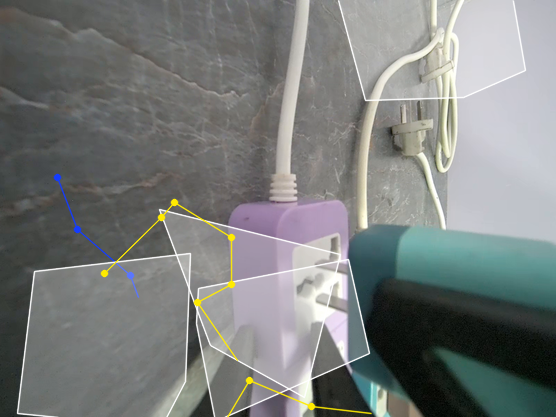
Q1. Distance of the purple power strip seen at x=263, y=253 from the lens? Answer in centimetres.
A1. 8.7

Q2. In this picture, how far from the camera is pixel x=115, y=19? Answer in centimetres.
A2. 7.3

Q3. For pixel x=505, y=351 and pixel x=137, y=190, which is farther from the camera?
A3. pixel x=137, y=190

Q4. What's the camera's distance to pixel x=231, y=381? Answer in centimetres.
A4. 6.5

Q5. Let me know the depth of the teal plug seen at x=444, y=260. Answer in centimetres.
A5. 5.4

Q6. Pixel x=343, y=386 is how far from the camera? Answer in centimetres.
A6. 6.4

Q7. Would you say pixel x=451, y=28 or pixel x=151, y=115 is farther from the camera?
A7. pixel x=451, y=28

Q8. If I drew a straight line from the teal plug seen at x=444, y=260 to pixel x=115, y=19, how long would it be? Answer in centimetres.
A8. 11.3

